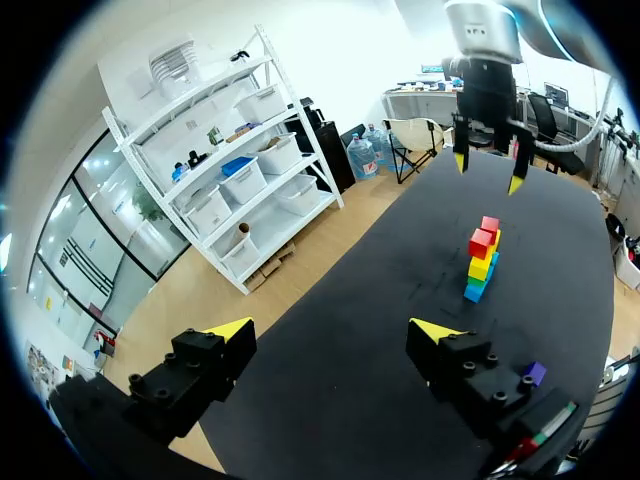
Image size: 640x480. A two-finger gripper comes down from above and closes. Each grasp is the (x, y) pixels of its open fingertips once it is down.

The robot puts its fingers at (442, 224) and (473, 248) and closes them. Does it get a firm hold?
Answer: No

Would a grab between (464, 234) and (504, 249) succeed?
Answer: Yes

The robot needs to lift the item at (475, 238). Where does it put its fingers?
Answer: [[468, 237], [498, 251]]

